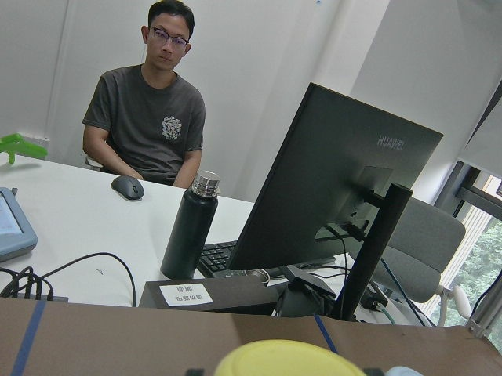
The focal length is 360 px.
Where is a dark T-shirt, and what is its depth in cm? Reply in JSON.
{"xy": [149, 126], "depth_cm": 151.6}
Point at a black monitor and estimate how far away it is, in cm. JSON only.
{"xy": [329, 189], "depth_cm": 62.0}
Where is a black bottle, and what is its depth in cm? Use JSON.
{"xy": [189, 231], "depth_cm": 69.3}
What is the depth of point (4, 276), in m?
0.582
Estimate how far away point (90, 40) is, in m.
1.991
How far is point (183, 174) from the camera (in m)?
1.577
